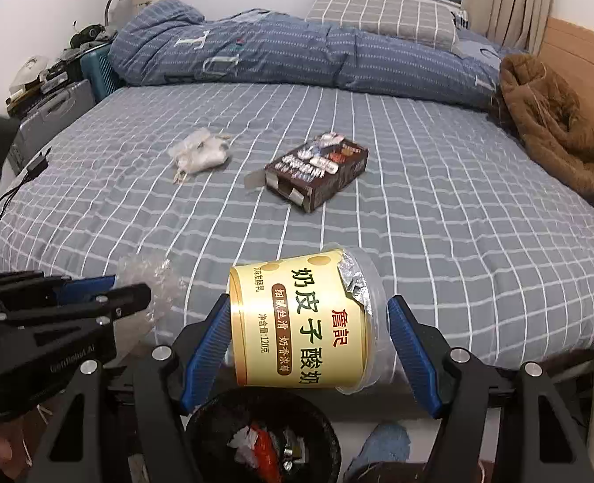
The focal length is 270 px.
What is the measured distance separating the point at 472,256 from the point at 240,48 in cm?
91.4

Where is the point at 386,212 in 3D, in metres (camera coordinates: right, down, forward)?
(0.133, -0.043, 0.388)

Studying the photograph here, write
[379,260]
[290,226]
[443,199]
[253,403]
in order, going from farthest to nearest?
[253,403]
[443,199]
[290,226]
[379,260]

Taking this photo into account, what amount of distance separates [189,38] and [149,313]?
1068mm

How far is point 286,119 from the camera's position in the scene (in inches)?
24.32

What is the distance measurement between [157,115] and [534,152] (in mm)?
1125

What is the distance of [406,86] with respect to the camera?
752 millimetres

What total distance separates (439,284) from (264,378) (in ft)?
0.885

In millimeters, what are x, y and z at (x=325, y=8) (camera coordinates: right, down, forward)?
(96, -933, 795)

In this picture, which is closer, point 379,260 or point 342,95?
point 379,260

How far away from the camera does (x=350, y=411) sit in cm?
61.7

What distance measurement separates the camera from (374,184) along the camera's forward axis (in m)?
0.431

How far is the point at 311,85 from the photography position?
0.824 m

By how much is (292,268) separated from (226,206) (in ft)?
0.962

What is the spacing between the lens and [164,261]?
186mm

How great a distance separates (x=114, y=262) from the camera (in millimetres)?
310

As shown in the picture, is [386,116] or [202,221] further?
[386,116]

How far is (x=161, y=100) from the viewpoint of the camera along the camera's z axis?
77.5cm

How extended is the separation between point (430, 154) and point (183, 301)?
53.2 cm

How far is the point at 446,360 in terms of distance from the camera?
0.067 meters

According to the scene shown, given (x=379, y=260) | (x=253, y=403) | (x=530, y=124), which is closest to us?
(x=379, y=260)

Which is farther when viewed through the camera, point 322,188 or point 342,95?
point 342,95

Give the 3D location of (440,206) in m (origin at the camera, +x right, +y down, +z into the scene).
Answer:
(0.236, -0.057, 0.402)
